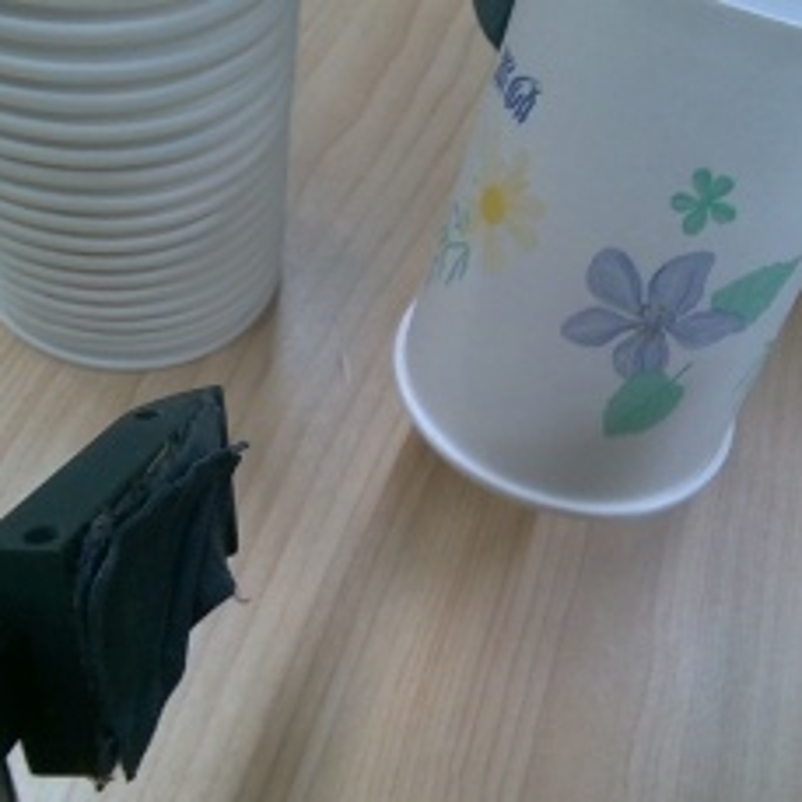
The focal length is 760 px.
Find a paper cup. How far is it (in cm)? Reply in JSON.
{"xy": [684, 113], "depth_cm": 9.4}
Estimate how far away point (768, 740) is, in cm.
17.1
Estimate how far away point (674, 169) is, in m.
0.099
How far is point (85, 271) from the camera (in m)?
0.146
